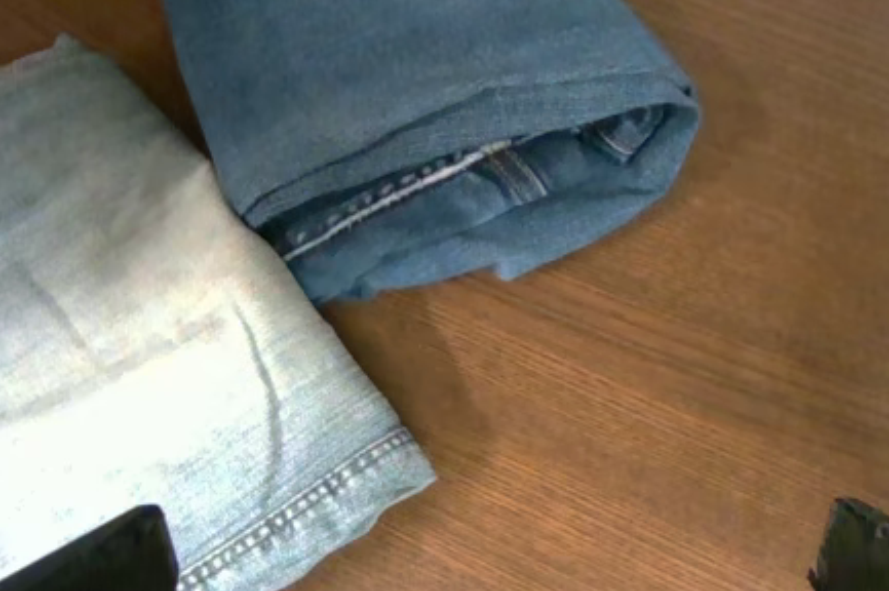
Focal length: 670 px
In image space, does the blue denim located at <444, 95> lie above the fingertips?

yes

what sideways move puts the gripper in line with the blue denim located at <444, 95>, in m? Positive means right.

-0.021

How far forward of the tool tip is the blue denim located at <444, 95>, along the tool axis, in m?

0.189

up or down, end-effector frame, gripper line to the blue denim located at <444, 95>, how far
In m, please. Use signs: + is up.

0.032

